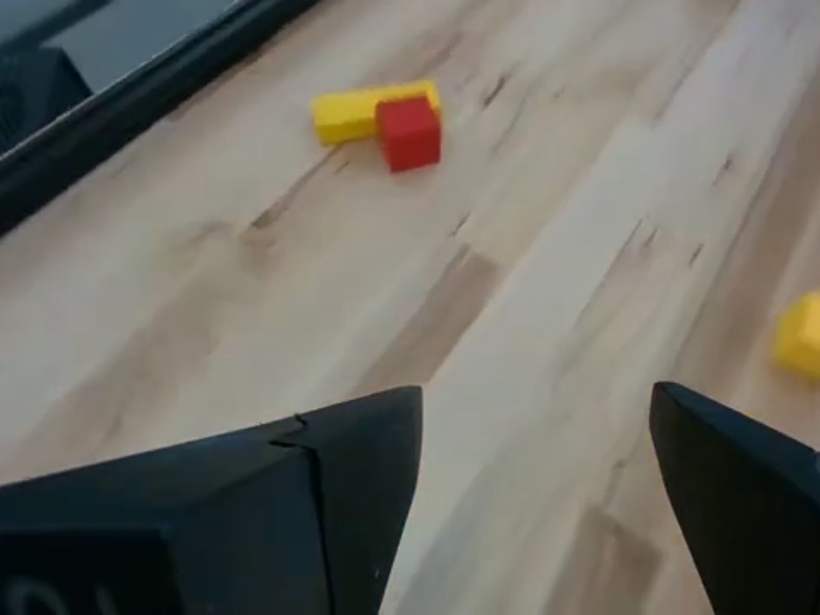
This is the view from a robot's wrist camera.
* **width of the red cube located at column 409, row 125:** 34 mm
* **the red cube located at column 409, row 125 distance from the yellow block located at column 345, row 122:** 42 mm
